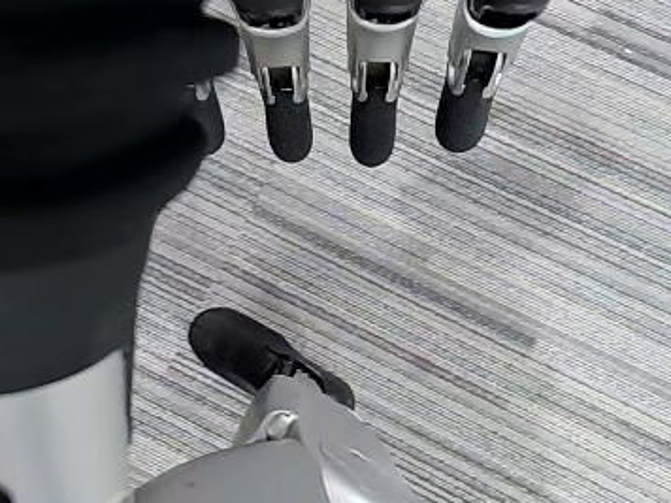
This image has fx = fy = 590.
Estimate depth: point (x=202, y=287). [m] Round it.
Around 0.58 metres.
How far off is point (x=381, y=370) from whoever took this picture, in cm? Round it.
Around 56 centimetres.
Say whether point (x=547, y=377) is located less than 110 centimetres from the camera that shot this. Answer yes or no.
Yes.
